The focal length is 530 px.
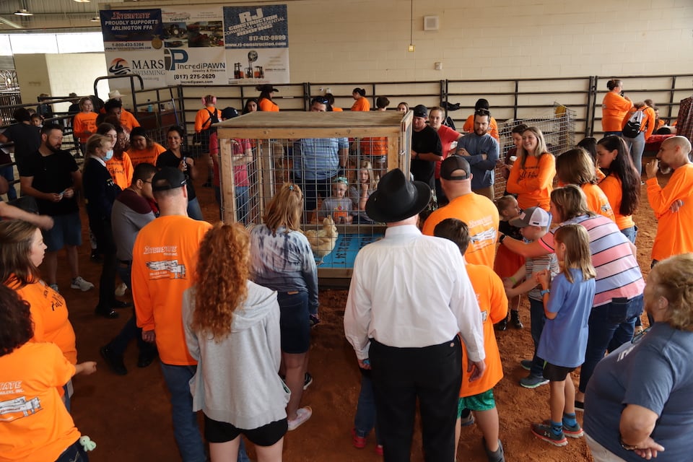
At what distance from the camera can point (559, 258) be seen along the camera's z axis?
2951 mm

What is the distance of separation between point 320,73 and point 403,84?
2.03 metres

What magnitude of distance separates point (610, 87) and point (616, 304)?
774 centimetres

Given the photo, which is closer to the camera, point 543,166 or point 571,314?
point 571,314

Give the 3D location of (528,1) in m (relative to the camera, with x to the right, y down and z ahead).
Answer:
(4.03, -5.07, 11.65)

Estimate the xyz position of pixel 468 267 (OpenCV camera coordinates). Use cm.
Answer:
(62, 18, 267)

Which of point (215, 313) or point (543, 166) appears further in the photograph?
point (543, 166)

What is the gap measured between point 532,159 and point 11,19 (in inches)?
884

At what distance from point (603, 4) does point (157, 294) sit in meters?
12.1

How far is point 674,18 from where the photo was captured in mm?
11344

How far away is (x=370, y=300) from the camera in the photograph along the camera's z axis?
2.39 meters

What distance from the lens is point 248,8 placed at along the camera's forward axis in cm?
1247

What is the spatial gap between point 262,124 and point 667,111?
11816 millimetres

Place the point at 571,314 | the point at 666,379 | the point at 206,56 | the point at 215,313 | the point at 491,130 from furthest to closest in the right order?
the point at 206,56 > the point at 491,130 > the point at 571,314 > the point at 215,313 > the point at 666,379

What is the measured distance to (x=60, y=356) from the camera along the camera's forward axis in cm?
220

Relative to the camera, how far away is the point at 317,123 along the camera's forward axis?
3.55m

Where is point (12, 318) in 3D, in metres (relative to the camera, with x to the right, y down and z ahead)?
(-1.26, 0.33, 1.98)

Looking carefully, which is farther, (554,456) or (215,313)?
(554,456)

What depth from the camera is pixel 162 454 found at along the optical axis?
332 centimetres

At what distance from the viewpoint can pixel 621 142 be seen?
387 centimetres

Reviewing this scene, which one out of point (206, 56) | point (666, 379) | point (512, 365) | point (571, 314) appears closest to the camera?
point (666, 379)

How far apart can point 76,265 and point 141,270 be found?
11.8 ft

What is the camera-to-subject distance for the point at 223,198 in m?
3.57
